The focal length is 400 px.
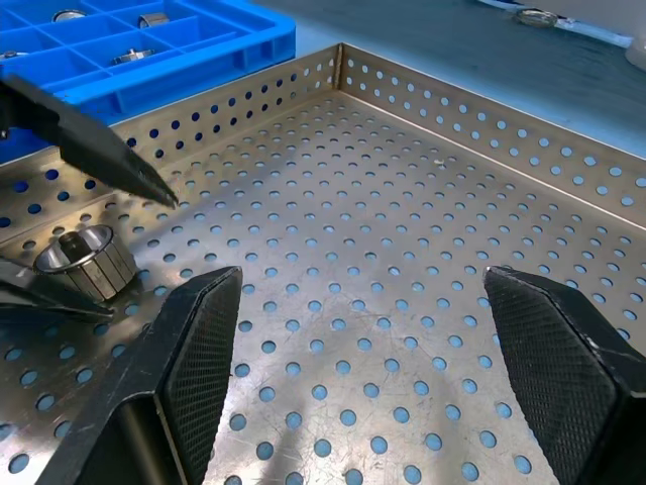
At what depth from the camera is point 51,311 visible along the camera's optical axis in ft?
0.484

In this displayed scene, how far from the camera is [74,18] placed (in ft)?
1.052

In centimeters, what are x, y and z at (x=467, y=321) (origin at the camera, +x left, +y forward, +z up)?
(-7.4, 19.3, -3.8)

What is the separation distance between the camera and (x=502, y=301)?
0.313ft

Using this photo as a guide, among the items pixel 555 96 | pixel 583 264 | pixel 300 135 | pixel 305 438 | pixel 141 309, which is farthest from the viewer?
pixel 555 96

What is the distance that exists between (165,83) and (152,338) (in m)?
0.216

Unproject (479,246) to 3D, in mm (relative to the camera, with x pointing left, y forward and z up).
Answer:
(-94, 229, -1)

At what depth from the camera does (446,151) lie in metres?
0.295

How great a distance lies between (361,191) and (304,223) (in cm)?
4.9

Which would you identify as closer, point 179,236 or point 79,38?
point 179,236

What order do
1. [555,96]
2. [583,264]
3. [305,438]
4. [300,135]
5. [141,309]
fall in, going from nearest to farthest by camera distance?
[305,438] → [141,309] → [583,264] → [300,135] → [555,96]

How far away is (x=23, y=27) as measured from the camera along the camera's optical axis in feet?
0.987

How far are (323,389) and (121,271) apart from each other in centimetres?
10.6

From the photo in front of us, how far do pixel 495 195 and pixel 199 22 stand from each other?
28.3 centimetres

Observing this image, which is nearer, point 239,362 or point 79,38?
point 239,362

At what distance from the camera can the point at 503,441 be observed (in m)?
0.154

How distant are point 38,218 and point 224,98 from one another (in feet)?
0.432

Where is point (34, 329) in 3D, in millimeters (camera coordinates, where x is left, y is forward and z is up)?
(123, 173, -38)

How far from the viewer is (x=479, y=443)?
0.153m

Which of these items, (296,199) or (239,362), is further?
(296,199)

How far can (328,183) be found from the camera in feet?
0.851

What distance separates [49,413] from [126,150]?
0.359 ft

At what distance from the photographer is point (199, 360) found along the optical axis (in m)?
0.071
